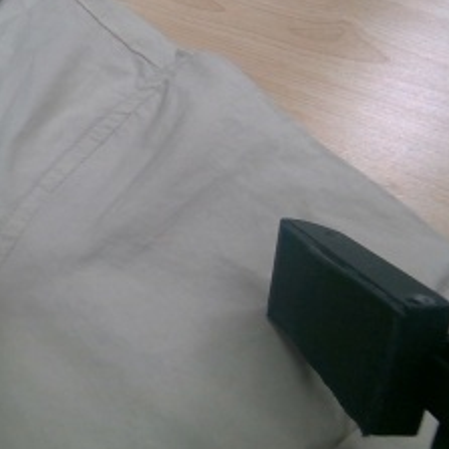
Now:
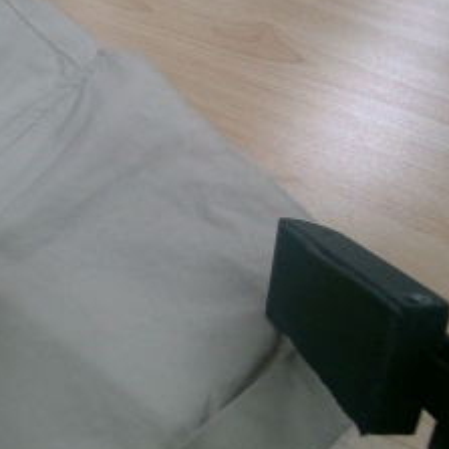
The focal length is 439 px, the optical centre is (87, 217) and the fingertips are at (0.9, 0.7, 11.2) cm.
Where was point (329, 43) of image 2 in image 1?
[415, 41]
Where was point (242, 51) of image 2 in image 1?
[322, 50]
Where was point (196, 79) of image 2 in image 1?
[279, 80]
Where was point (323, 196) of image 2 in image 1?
[425, 203]
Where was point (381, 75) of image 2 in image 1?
out of view
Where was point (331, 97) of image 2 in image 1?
[423, 99]
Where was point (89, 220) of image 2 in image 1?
[189, 227]
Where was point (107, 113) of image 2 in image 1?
[197, 116]
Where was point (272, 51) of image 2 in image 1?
[355, 50]
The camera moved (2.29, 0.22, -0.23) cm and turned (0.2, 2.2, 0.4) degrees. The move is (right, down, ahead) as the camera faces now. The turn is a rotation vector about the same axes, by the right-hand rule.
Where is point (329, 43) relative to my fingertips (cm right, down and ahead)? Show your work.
Same point in image 1: (415, 41)
Lens distortion: small
With the camera's turn undone = (415, 41) rotated by (-0.2, -2.2, -0.4) degrees = (388, 45)
Disparity in x = 388 - 329 = 59 px
Pixels from centre = 388 - 87 = 301 px
Depth = (focal length * move right - pixels from centre * move ahead) / disparity = (439 * 2.29 - 301 * (-0.23)) / 59 = (1005.31 - (-69.23)) / 59 = 1074.54 / 59 = 18.2 cm
Right of the camera = (x - centre x) * depth / focal length = (329 - 87) * 18.2 / 439 = 10.0 cm
Down from the camera = (y - centre y) * depth / focal length = (43 - 217) * 18.2 / 439 = -7.2 cm
Offset = (right, down, depth) - fingertips = (10.0, -7.2, 18.2) - (0.9, 0.7, 11.2) = (9.1, -7.9, 7.0) cm
Between the fingers? no
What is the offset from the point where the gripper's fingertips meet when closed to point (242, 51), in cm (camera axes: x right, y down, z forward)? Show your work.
Same point in image 1: (322, 50)
Lens distortion: small
With the camera's turn undone = (322, 50) rotated by (-0.2, -2.2, -0.4) degrees = (299, 53)
Disparity in x = 299 - 242 = 57 px
Pixels from centre = 299 - 87 = 212 px
Depth = (focal length * move right - pixels from centre * move ahead) / disparity = (439 * 2.29 - 212 * (-0.23)) / 57 = (1005.31 - (-48.76)) / 57 = 1054.07 / 57 = 18.5 cm
Right of the camera = (x - centre x) * depth / focal length = (242 - 87) * 18.5 / 439 = 6.5 cm
Down from the camera = (y - centre y) * depth / focal length = (51 - 217) * 18.5 / 439 = -7.0 cm
Offset = (right, down, depth) - fingertips = (6.5, -7.0, 18.5) - (0.9, 0.7, 11.2) = (5.6, -7.7, 7.3) cm
Between the fingers? no
